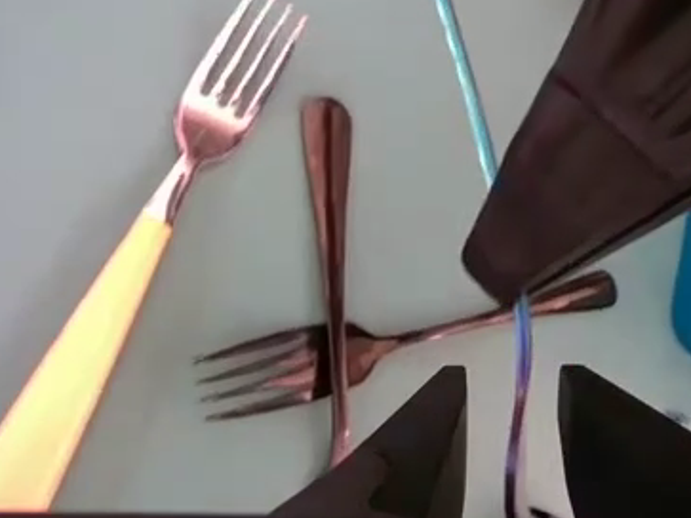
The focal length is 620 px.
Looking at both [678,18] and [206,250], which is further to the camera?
[206,250]

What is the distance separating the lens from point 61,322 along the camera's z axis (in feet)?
0.618

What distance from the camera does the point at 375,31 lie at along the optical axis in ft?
0.864

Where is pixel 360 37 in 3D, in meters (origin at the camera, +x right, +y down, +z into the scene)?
(0.007, -0.091, 0.259)

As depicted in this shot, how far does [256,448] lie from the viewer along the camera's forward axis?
0.664 ft

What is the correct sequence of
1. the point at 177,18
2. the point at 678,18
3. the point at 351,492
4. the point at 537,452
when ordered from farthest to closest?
the point at 537,452 → the point at 177,18 → the point at 678,18 → the point at 351,492

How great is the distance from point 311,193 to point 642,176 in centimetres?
15.1

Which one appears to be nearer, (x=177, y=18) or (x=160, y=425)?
(x=160, y=425)

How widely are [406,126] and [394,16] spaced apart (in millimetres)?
51

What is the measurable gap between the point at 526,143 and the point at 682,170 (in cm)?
2.7

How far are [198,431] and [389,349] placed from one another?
0.071m

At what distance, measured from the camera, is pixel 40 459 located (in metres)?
0.169

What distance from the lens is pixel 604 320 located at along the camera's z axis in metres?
0.287

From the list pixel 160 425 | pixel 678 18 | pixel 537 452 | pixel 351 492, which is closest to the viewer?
pixel 351 492

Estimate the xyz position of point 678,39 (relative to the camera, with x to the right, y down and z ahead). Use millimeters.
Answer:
(54, -36, 94)

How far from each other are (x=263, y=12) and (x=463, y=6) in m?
0.103

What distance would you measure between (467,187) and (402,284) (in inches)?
2.27

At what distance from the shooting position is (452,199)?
0.261 m

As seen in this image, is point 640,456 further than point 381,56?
No

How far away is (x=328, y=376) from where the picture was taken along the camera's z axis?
217 mm

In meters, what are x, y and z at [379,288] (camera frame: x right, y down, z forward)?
(0.014, 0.011, 0.236)

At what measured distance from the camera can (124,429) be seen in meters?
0.188

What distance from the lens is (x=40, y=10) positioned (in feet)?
0.679
